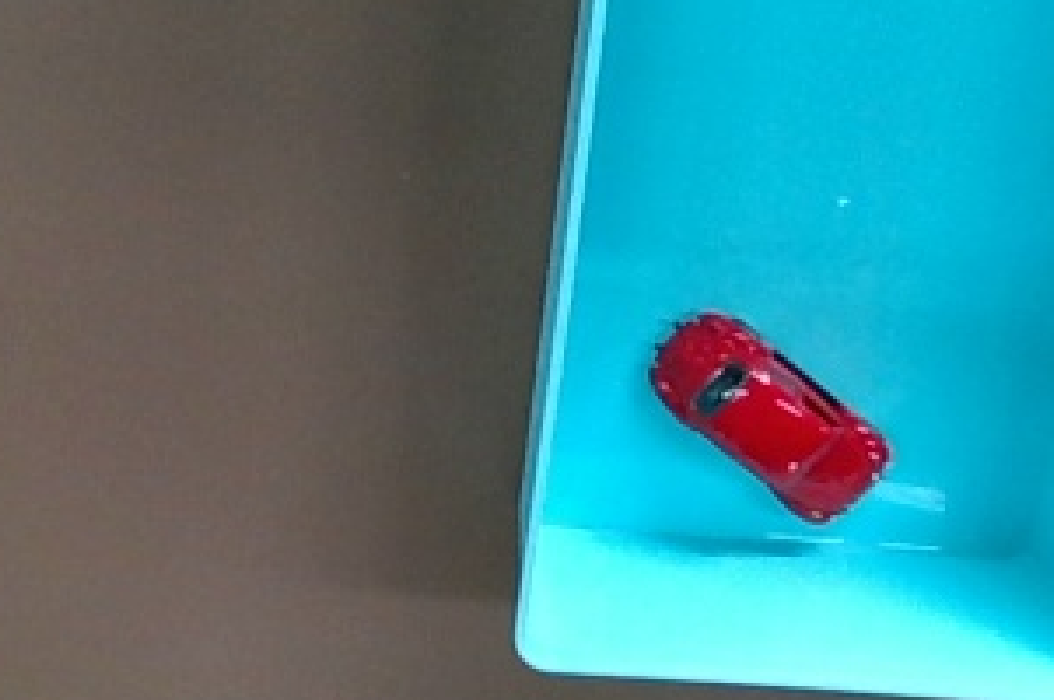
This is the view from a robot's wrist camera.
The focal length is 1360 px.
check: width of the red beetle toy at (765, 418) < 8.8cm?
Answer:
yes
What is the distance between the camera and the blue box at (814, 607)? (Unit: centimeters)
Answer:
Its depth is about 53.1cm.
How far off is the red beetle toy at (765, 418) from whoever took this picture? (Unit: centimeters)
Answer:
Roughly 52.2cm.
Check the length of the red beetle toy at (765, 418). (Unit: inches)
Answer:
Somewhere around 3.9in.
